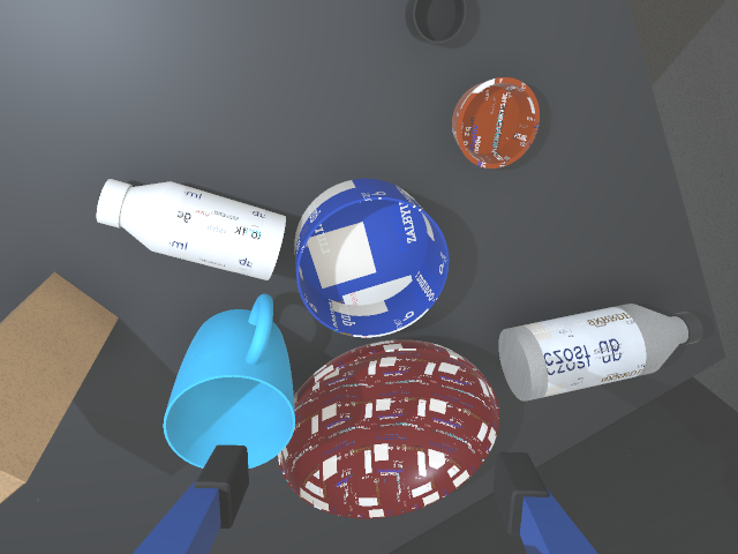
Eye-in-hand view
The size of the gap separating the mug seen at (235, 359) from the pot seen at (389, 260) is 2.0 centimeters.
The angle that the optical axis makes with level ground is 61°.
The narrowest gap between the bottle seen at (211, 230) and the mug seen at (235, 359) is 1.1 centimeters.
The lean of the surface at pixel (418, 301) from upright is 1°.
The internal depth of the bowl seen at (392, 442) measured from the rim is 5.5 centimeters.
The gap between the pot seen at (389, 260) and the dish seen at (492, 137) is 4.8 centimeters.
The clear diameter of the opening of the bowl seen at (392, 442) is 19.3 centimeters.
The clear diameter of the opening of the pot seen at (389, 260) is 10.9 centimeters.
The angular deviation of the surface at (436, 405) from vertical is 62°.
